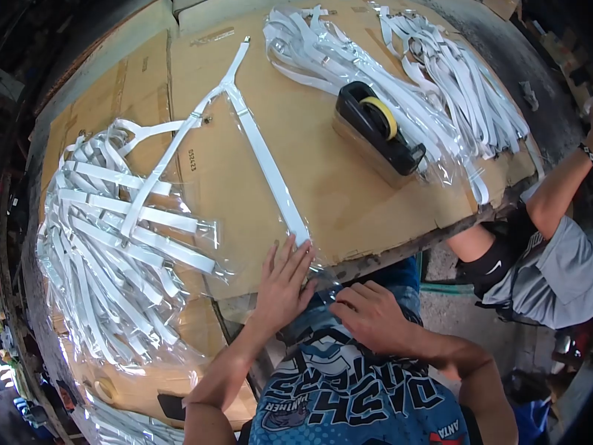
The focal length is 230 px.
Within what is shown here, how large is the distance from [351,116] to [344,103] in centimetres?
2.8

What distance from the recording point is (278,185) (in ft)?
1.393

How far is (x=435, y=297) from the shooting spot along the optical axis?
1.077 metres

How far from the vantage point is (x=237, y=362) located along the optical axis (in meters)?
0.319

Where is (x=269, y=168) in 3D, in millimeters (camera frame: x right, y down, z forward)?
(-52, -105, 435)

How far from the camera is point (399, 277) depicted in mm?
491

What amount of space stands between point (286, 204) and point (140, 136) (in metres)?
0.421

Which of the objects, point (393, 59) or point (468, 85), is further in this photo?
point (393, 59)

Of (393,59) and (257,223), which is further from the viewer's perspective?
(393,59)

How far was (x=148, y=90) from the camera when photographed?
0.476m

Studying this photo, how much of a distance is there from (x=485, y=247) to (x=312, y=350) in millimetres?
521

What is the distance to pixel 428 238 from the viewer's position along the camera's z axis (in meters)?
0.406

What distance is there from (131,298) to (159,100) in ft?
1.644

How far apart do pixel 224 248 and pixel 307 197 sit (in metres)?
0.183

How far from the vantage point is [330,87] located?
0.440 meters

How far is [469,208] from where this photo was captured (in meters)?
0.402

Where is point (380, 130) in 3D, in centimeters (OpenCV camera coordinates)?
(14.8, -16.1, 35.9)

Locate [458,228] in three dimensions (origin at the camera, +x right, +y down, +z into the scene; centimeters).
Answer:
(36.0, 1.1, 41.2)

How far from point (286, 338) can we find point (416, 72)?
734 millimetres

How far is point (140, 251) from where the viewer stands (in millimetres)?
401
